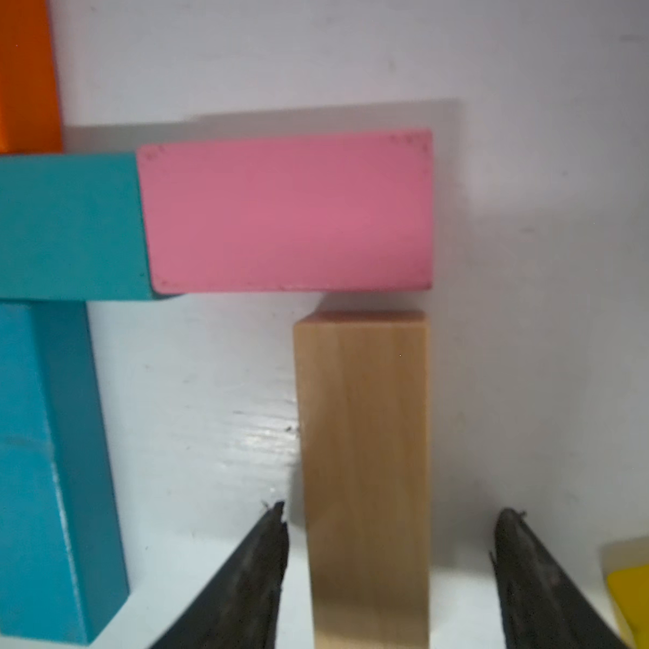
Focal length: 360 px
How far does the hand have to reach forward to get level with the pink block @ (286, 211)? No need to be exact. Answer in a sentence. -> Along where the gripper points, the separation between its tips and the pink block @ (286, 211) is 12 mm.
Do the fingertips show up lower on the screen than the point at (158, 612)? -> No.
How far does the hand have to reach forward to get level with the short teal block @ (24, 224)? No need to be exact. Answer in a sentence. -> Along where the gripper points, the separation between its tips and the short teal block @ (24, 224) is 17 mm.
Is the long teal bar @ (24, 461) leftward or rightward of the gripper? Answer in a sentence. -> To bring the tool in line with the long teal bar @ (24, 461), nudge it left.
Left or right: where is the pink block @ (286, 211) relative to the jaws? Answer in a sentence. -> Relative to the gripper, the pink block @ (286, 211) is on the left.
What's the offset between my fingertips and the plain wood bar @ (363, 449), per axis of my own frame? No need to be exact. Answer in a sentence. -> The displacement from the fingertips to the plain wood bar @ (363, 449) in the end-effector frame is 9 mm to the left, 27 mm up and 0 mm back.
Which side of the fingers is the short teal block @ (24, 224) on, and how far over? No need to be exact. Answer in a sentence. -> For the fingers to line up with the short teal block @ (24, 224), the hand should shift 82 mm to the left.
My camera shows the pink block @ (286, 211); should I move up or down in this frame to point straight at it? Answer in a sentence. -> Judging by the wrist camera, the tool tip reaches alignment with the pink block @ (286, 211) by moving up.
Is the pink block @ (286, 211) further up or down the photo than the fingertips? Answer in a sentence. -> The pink block @ (286, 211) is further up in the photo.
